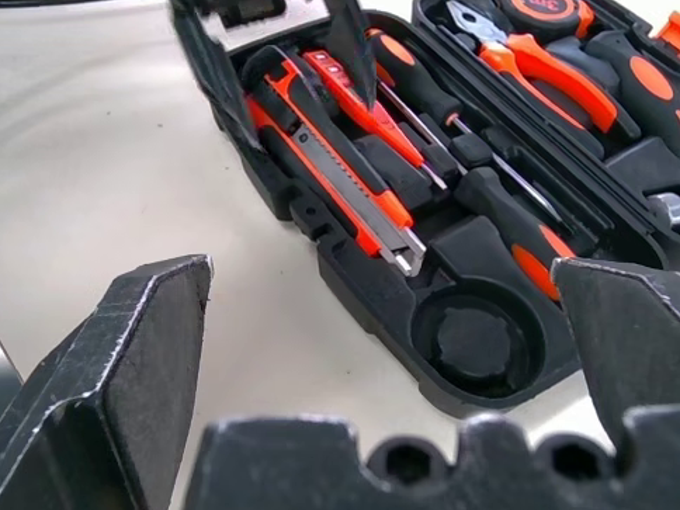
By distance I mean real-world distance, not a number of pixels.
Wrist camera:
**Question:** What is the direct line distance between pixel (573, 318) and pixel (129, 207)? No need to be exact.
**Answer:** 23 centimeters

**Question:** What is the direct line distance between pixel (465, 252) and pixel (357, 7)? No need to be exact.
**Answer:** 14 centimeters

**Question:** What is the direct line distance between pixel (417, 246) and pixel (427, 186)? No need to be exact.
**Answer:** 4 centimeters

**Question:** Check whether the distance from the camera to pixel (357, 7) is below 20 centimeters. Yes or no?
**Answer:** no

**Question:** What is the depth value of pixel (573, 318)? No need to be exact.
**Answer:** 9 centimeters

